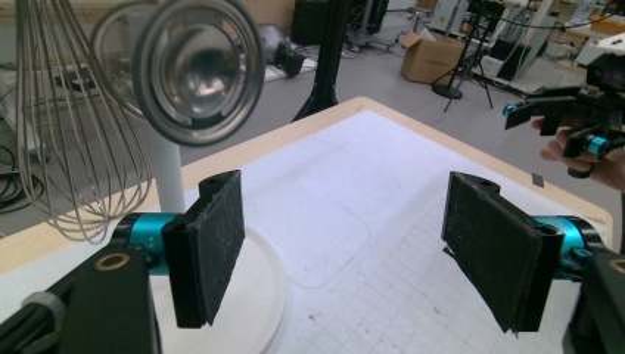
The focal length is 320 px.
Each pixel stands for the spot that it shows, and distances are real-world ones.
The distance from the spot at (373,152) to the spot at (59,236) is 0.49m.
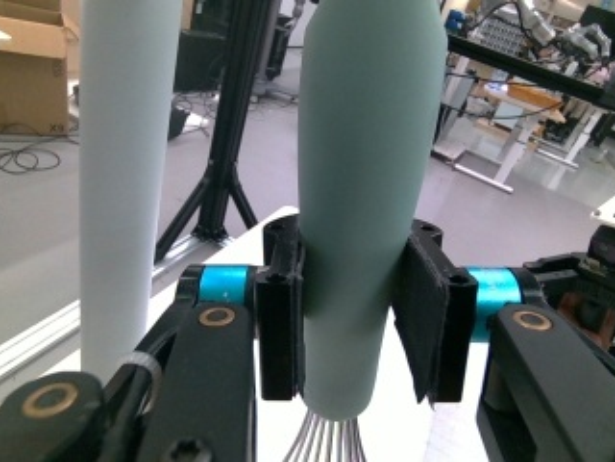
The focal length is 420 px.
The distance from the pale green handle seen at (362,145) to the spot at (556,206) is 3.98m.
